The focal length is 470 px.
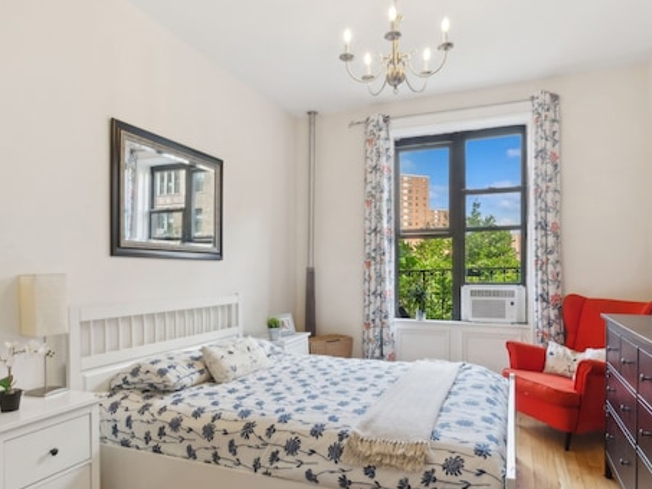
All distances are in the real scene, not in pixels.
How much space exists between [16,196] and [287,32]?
2.09 meters

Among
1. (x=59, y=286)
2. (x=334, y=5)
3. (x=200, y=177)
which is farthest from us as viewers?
(x=200, y=177)

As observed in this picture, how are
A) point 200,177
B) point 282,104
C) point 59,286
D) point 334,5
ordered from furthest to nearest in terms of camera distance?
1. point 282,104
2. point 200,177
3. point 334,5
4. point 59,286

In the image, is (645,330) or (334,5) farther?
(334,5)

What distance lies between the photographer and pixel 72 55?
8.33 ft

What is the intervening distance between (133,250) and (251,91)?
211 cm

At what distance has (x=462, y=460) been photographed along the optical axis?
1.76 m

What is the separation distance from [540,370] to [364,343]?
1589 mm

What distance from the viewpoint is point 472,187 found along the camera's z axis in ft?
15.5

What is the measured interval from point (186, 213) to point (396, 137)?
248 cm

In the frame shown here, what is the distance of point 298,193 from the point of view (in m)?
5.10

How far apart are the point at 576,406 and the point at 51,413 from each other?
10.3ft

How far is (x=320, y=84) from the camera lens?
4.24 m

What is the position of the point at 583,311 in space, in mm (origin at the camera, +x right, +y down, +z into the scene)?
(2062, 542, 3865)

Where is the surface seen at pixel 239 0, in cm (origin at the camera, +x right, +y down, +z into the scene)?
(-54, -151, 292)

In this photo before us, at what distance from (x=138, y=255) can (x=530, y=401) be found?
290cm

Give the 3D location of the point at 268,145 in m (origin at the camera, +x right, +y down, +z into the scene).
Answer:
(-0.57, -0.97, 4.60)

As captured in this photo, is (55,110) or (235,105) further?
(235,105)

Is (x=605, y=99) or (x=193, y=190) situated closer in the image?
(x=193, y=190)

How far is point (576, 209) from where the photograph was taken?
4163 mm

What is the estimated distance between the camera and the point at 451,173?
15.8 ft

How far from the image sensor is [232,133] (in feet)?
13.1

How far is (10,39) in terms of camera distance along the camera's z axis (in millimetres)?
2209
